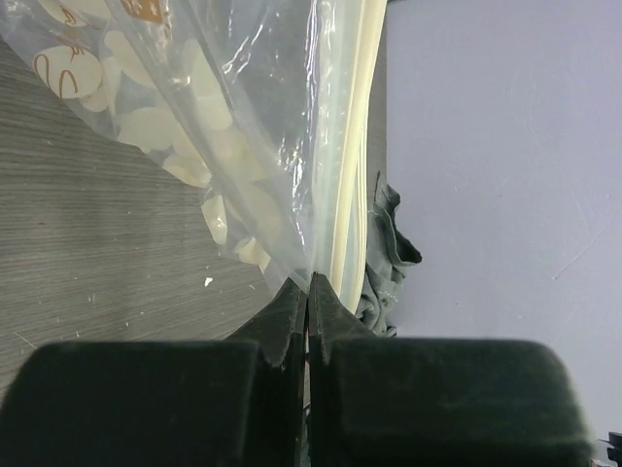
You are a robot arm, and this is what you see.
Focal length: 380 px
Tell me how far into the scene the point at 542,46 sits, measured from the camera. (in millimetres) I'd say 690 mm.
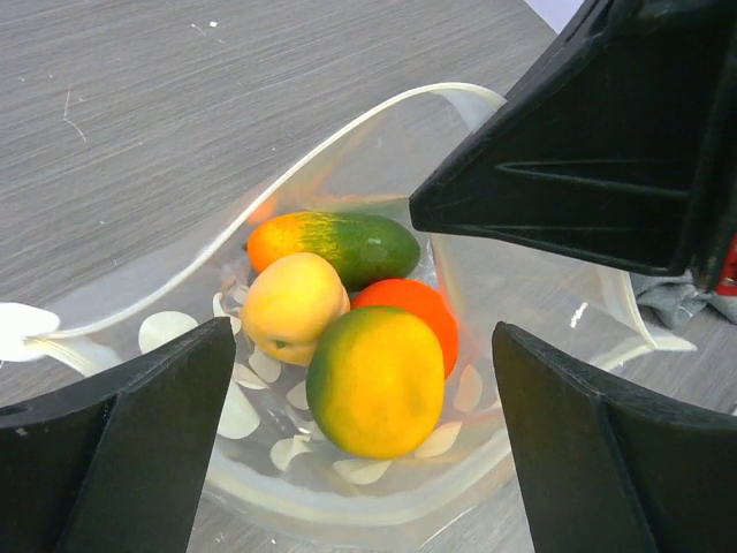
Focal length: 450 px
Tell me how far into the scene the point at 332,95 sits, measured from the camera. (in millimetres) I'd say 452 mm.
